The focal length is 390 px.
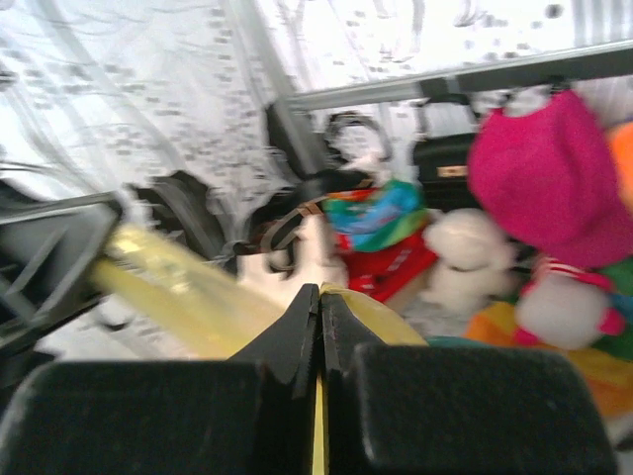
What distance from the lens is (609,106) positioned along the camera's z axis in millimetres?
484

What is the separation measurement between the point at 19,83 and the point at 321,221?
553mm

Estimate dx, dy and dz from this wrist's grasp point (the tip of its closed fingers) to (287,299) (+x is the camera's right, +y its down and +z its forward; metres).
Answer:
(-0.066, 0.102, 0.677)

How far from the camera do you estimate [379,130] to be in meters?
0.801

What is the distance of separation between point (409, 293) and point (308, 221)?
0.251 m

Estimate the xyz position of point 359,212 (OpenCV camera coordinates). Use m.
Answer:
(0.090, -0.066, 0.834)

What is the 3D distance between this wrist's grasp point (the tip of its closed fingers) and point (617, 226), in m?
0.501

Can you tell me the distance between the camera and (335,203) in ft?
2.637

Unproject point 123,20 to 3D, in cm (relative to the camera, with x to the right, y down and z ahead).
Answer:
(-34.3, -39.1, 66.7)

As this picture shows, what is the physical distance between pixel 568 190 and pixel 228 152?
0.655 meters

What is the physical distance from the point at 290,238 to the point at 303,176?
24.9 centimetres

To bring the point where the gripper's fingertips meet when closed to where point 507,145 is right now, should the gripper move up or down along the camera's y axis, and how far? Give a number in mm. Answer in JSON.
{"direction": "up", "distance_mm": 140}

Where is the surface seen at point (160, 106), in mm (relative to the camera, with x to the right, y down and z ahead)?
(-304, -264, 739)

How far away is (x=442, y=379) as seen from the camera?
33 mm

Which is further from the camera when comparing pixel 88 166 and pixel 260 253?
pixel 260 253

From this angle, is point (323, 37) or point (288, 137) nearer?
point (323, 37)

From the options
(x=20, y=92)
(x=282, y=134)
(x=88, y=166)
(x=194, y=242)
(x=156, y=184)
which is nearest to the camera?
(x=20, y=92)

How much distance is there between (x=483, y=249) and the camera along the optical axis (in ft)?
2.085

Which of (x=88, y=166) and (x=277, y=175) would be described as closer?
(x=88, y=166)

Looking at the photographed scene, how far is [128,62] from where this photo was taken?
0.685 metres

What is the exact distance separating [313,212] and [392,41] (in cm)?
35.2

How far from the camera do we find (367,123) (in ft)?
2.662

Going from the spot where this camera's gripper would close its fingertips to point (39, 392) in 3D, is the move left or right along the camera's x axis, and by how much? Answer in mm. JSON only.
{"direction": "left", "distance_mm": 25}

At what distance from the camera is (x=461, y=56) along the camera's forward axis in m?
0.582

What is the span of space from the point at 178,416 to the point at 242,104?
0.897 metres

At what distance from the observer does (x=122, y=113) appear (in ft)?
2.285

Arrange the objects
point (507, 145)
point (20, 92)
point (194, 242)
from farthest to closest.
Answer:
1. point (194, 242)
2. point (20, 92)
3. point (507, 145)
